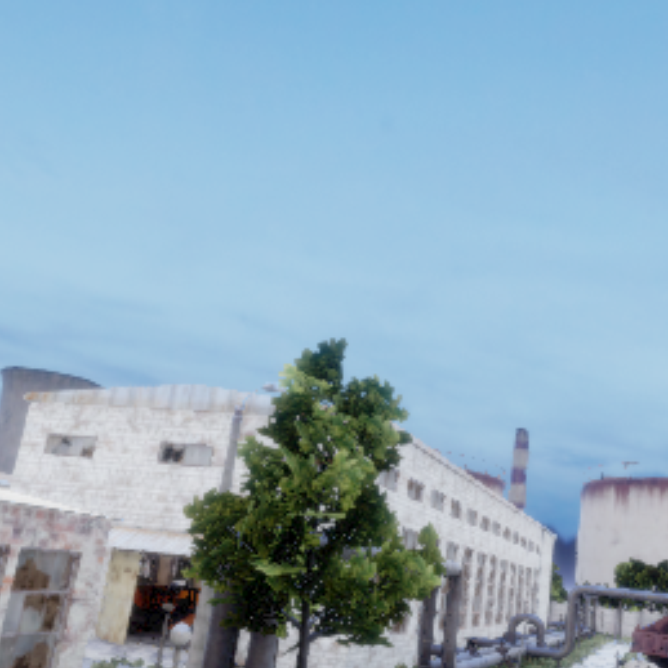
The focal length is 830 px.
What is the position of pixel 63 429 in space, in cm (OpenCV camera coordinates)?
(-1306, 489, 4258)

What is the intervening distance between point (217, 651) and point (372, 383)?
672 cm

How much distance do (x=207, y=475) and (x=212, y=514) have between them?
2401 centimetres

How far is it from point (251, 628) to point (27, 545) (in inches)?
175

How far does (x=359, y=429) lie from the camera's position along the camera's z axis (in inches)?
690

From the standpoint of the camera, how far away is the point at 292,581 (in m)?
17.0

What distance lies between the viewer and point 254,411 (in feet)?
127

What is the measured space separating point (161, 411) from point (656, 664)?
3751 centimetres

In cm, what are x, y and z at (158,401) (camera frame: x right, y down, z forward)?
(-810, 336, 4066)

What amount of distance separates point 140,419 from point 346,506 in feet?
87.7

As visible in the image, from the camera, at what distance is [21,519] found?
15840mm

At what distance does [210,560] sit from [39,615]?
4338 millimetres

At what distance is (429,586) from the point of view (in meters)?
16.8

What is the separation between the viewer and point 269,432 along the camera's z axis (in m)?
18.1

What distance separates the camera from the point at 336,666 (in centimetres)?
3377

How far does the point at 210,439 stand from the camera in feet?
129

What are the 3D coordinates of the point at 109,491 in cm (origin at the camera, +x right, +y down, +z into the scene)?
(-1036, 762, 4045)

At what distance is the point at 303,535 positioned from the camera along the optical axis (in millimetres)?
15552
